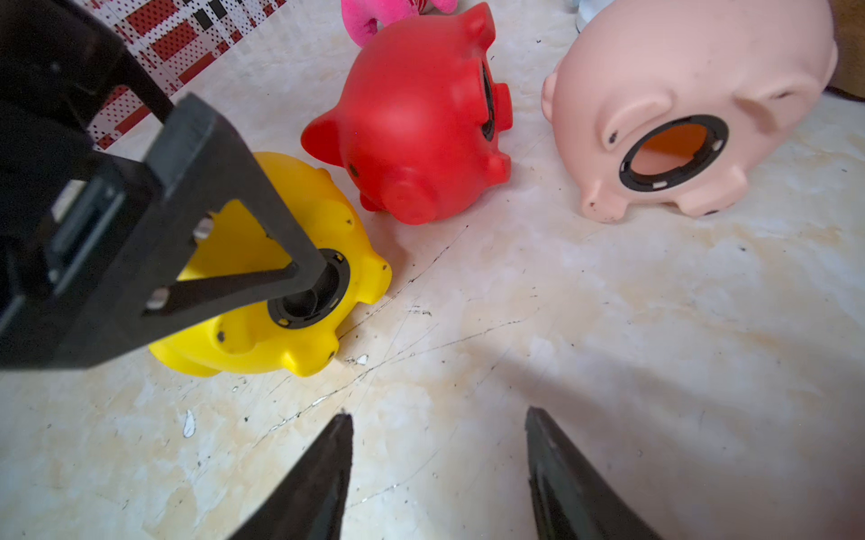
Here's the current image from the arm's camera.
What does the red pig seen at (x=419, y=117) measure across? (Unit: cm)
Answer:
Around 14.1cm
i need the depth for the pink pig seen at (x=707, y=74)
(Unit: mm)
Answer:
Around 125mm
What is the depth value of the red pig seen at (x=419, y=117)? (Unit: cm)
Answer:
Around 15.3cm
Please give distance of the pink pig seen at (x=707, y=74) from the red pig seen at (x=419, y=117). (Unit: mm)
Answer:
Around 124mm
